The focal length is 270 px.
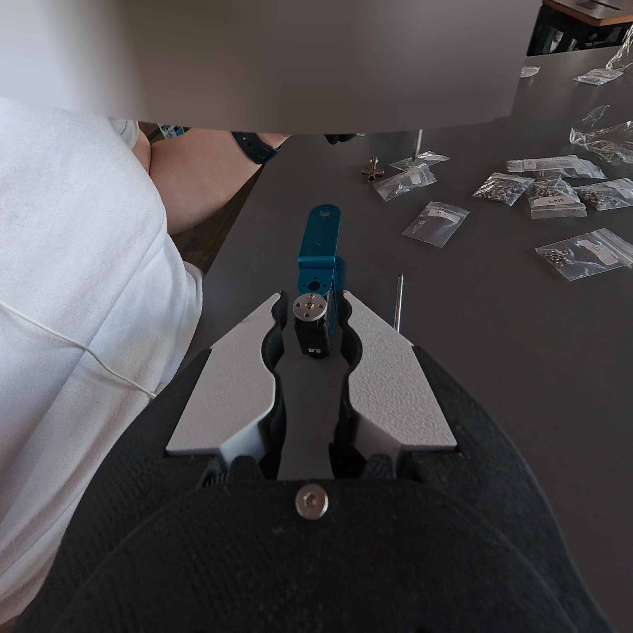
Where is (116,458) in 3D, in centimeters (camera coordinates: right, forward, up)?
(-4.6, 6.1, -3.3)

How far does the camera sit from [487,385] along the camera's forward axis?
0.17 meters

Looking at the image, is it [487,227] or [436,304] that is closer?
[436,304]

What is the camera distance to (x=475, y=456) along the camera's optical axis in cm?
6.1

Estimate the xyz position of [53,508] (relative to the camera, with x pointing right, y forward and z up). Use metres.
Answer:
(-0.139, 0.140, -0.102)

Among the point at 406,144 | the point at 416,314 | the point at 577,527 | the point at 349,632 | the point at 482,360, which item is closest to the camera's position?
the point at 349,632

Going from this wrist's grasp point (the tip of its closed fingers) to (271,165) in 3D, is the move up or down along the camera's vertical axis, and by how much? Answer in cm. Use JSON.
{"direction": "up", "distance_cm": 20.7}

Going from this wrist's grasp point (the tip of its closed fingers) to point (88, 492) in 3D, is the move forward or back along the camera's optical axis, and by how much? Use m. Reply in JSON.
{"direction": "back", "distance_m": 0.098}

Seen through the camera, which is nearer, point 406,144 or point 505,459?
point 505,459

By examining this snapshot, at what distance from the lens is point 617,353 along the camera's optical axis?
0.17 metres

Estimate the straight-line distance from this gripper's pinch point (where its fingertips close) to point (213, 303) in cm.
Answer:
12.8

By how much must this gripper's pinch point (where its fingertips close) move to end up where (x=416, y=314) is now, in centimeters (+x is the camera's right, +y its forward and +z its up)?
(8.0, 5.4, -1.2)

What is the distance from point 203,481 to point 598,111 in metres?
0.49

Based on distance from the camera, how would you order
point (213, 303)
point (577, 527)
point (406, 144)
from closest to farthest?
point (577, 527)
point (213, 303)
point (406, 144)

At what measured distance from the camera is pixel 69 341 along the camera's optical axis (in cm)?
13.8

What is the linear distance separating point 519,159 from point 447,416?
378 mm

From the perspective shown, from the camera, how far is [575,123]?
0.34 metres

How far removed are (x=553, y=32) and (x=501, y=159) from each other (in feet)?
12.86

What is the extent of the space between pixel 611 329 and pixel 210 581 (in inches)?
10.19

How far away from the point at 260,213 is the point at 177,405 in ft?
0.94

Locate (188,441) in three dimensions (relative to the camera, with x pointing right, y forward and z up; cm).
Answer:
(-3.1, 6.5, -3.0)

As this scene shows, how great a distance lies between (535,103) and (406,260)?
1.258 feet

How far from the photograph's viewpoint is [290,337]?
0.21 m

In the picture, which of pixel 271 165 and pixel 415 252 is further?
pixel 271 165

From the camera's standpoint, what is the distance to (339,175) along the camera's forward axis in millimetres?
343

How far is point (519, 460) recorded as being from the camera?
60mm

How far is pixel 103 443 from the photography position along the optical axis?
15.9 cm
